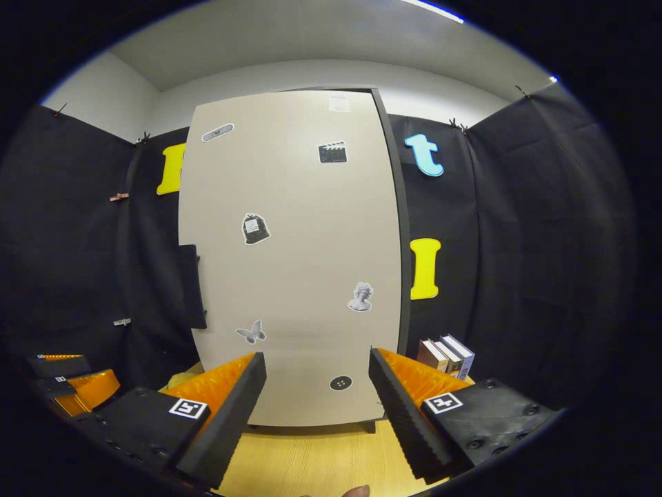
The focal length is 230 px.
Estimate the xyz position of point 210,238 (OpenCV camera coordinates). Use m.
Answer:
(-0.213, -0.021, 0.353)

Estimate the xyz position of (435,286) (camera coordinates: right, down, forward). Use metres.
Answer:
(0.527, 0.212, 1.011)

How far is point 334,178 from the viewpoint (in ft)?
1.18

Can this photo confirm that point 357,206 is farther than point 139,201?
No

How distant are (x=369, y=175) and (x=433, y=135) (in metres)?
1.09

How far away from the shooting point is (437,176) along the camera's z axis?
102.9 centimetres

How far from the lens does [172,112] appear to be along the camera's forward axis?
2.920 ft

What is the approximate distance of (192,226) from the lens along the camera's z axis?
35.0 cm

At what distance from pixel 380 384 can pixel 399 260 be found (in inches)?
10.63

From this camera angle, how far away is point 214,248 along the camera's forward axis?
0.35 m

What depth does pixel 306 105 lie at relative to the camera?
0.36 metres

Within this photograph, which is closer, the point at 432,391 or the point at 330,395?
the point at 432,391

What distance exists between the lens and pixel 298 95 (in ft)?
1.19

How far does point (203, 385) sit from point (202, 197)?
37.2cm

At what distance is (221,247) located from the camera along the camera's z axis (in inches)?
13.94

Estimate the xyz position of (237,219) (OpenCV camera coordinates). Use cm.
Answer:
(-16.0, -5.8, 35.5)

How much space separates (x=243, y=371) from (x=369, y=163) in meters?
0.38

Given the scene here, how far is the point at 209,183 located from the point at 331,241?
256mm

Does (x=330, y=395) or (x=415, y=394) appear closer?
(x=415, y=394)

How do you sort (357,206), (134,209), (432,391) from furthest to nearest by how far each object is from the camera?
(134,209), (357,206), (432,391)

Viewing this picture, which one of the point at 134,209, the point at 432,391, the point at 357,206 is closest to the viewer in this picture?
the point at 432,391

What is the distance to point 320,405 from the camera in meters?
0.36

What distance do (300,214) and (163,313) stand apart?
3.456ft
